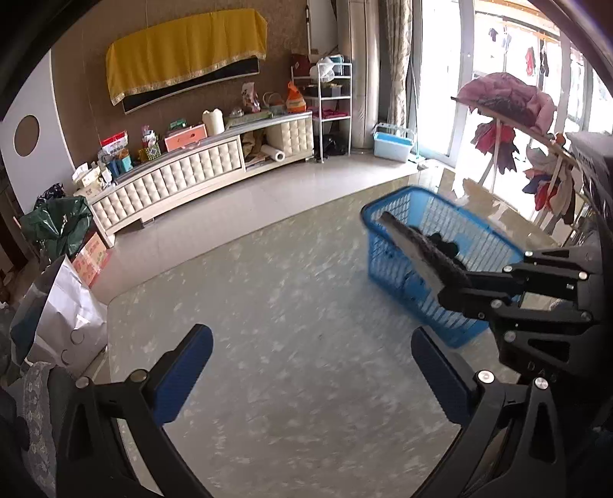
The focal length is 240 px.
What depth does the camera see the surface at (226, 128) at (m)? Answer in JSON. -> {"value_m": 1.3}
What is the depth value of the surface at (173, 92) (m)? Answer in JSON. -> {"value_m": 1.1}
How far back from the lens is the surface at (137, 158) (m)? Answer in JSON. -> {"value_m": 1.1}
